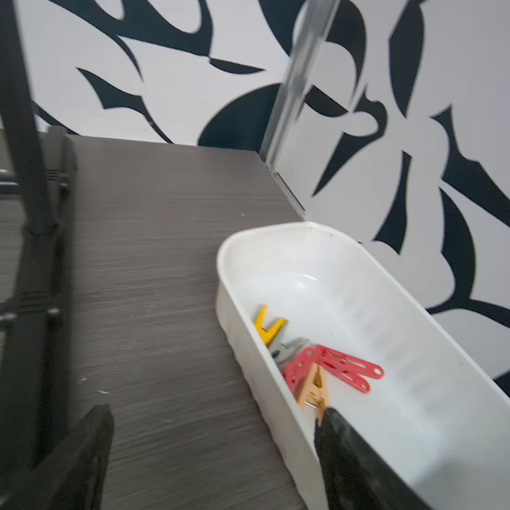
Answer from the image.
Prompt: Estimate the distance from the camera to the white tray located at (403, 309). No need to be exact.
Response: Roughly 268 millimeters from the viewpoint.

Prompt: Must the end effector translate rightward to align with the clothespins located at (337, 367)?
Response: Yep

Prompt: How far must the arm move sideways so the gripper is aligned with the white tray located at (403, 309)? No need to be exact.
Response: Just about 168 millimeters to the right.

